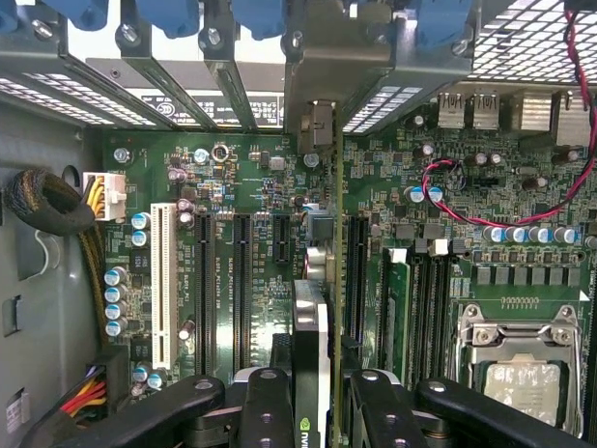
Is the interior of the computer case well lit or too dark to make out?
Well lit
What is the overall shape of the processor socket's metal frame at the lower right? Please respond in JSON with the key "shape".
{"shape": "rectangular"}
Which one is more in the foreground, point [30, 353] or point [150, 83]?
point [150, 83]
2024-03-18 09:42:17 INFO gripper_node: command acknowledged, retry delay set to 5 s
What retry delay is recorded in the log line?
The recorded retry delay is 5 s.
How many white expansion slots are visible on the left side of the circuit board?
There is one white expansion slot on the left side of the board.
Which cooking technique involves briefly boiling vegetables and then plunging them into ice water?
Blanching
